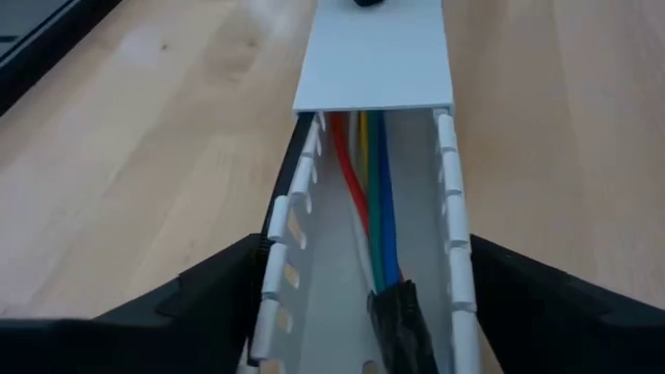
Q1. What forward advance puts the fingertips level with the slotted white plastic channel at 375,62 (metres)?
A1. 0.040

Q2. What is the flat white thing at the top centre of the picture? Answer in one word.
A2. Cover

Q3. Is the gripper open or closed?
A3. The gripper is open, with its two black fingers wide apart.

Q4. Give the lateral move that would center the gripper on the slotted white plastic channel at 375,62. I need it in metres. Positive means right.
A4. +0.005

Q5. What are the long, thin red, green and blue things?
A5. They look like coloured electrical wires.

